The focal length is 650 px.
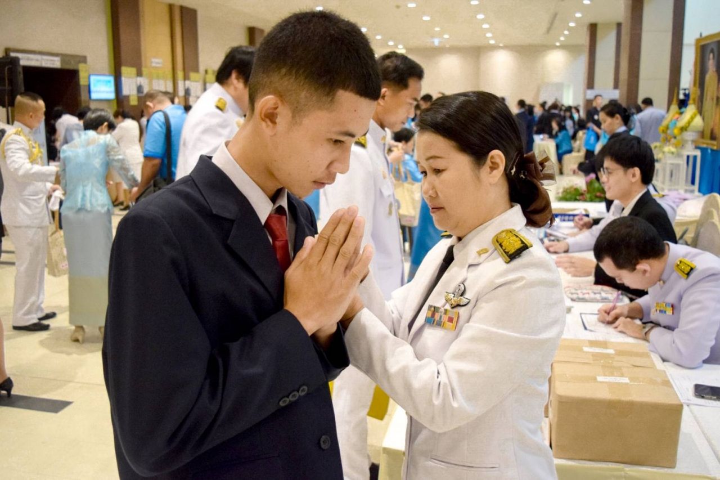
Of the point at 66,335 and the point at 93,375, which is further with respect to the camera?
the point at 66,335

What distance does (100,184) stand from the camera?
469cm

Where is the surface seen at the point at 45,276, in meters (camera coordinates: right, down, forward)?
(-3.28, 0.38, 6.78)

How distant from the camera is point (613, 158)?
343cm

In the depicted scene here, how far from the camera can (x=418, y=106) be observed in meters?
10.6

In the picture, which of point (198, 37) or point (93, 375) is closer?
point (93, 375)

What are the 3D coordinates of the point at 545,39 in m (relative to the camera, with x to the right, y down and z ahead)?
(6.86, -7.39, 23.98)

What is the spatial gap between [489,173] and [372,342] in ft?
1.48

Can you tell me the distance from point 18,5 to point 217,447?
11.0 m

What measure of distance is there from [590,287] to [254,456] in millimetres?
2651

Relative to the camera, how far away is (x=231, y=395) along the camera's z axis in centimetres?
90

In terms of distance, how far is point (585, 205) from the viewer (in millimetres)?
5672

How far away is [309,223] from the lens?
1263 mm

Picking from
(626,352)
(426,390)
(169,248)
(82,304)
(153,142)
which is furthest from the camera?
(82,304)

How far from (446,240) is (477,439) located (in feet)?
1.73

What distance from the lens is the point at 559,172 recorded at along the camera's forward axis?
51.6ft

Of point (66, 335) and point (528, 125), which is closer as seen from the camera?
point (66, 335)

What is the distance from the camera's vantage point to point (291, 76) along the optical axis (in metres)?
1.04

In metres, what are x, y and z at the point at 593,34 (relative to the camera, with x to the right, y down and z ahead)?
(6.90, -6.07, 19.22)

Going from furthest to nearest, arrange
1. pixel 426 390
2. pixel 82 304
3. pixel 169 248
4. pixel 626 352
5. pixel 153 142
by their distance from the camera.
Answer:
pixel 82 304 → pixel 153 142 → pixel 626 352 → pixel 426 390 → pixel 169 248

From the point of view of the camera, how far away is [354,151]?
2598mm

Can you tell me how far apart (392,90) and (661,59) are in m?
10.6

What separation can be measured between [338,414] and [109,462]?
1207 mm
